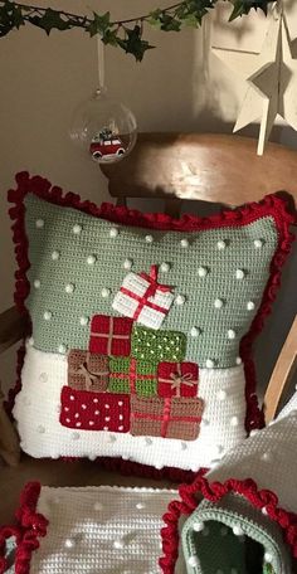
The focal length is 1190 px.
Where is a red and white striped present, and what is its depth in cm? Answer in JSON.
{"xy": [144, 298], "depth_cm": 199.6}
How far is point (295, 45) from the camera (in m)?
2.060
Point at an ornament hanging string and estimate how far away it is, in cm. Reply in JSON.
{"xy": [101, 66], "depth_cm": 206.6}
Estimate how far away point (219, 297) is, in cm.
200.0
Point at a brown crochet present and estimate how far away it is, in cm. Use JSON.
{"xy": [166, 417], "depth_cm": 202.7}
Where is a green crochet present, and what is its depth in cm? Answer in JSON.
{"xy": [157, 345], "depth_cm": 200.4}
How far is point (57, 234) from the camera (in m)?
2.037
